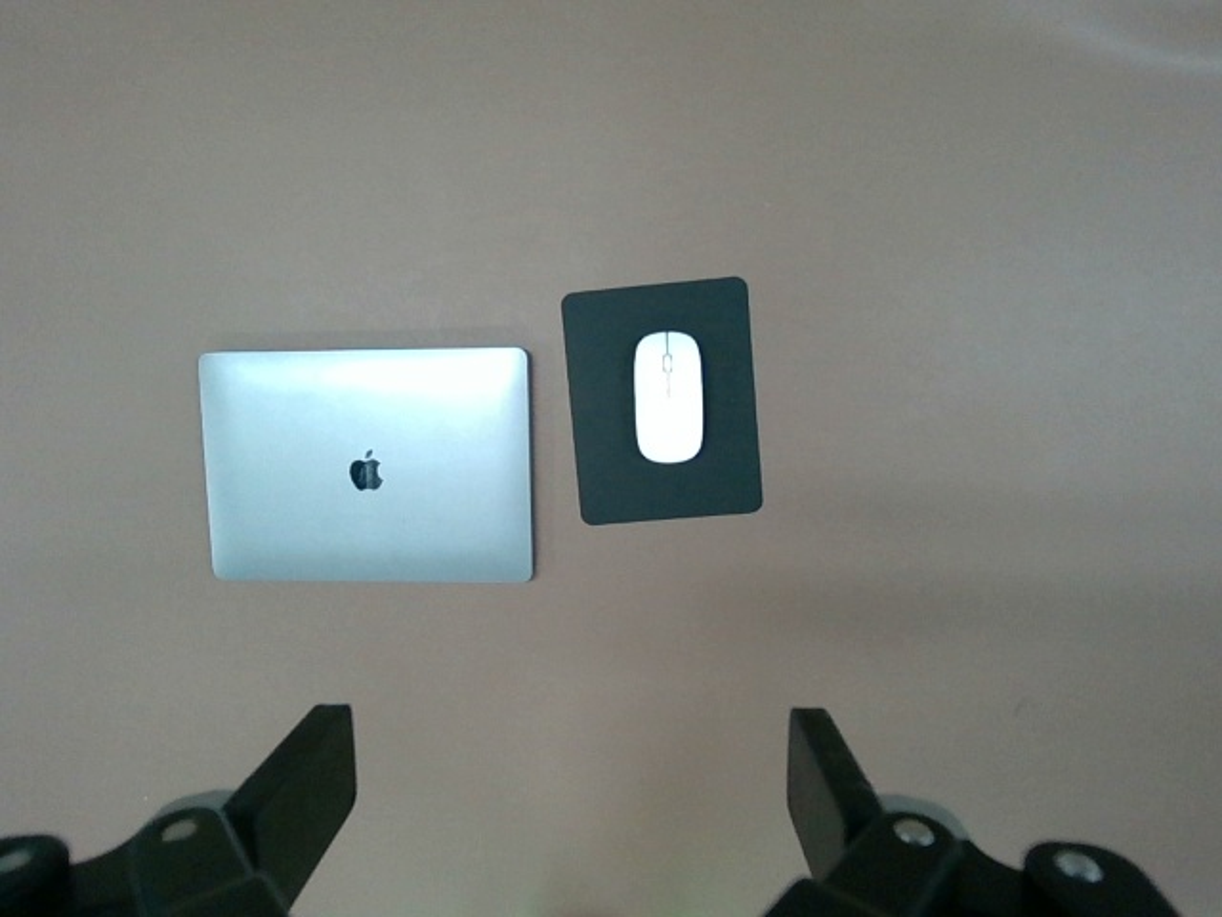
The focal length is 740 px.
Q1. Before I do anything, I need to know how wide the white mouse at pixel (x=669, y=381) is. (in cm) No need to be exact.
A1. 6 centimeters

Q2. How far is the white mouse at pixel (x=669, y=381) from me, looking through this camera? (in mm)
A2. 642 millimeters

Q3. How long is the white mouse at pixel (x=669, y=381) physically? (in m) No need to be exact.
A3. 0.11 meters

